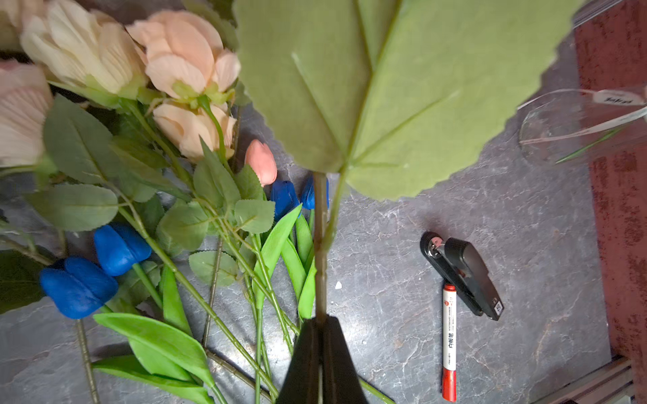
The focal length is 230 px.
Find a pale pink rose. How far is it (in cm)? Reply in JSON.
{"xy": [187, 56], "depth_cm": 17.2}
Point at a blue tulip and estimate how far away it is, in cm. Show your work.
Pixel: (79, 288)
Opposite edges: (59, 260), (97, 308)
Size in pixels = sqrt((97 - 59)^2 + (308 - 260)^2) = 61 px
True size ≈ 4.5 cm
Depth = focal length * true size / size in pixels = 230 * 4.5 / 61 = 17.0 cm
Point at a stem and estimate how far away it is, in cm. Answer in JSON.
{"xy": [140, 272], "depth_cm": 19.8}
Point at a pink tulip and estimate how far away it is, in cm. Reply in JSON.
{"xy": [259, 157], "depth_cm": 23.4}
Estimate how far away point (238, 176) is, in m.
0.212
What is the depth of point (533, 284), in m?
0.407
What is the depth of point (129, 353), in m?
0.213
